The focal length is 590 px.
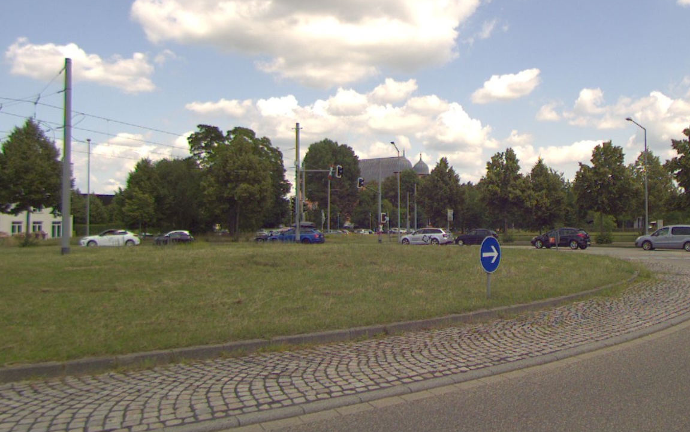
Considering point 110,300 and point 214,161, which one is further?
point 214,161

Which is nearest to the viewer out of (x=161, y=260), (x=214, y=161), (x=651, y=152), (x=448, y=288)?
(x=448, y=288)

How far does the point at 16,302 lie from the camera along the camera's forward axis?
9.13m

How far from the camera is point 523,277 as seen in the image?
10.9 metres

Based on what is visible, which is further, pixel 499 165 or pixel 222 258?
pixel 499 165

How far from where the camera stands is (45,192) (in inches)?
2447

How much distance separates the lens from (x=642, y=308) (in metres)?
8.50

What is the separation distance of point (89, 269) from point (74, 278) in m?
2.10

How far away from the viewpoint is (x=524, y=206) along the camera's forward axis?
58.6 metres

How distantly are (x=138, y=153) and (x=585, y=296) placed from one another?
71.6m

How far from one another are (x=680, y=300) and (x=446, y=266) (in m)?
5.62

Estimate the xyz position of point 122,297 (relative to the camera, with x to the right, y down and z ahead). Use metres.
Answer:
(-3.29, 1.17, 9.45)

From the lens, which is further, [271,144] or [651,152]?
[271,144]

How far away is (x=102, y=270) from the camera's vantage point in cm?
1355

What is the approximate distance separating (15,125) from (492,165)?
4682 centimetres

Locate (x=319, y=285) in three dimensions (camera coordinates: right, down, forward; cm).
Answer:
(-42, 117, 1057)

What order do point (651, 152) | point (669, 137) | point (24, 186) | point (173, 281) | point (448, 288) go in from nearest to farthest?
point (448, 288)
point (173, 281)
point (669, 137)
point (651, 152)
point (24, 186)

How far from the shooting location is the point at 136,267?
1417 centimetres

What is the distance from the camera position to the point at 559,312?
27.3ft

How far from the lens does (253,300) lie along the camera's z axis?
862cm

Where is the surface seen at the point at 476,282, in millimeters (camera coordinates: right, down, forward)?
(2440, 1189, 10715)

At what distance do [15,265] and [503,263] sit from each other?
11.5 m

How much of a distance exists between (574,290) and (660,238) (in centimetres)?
3334
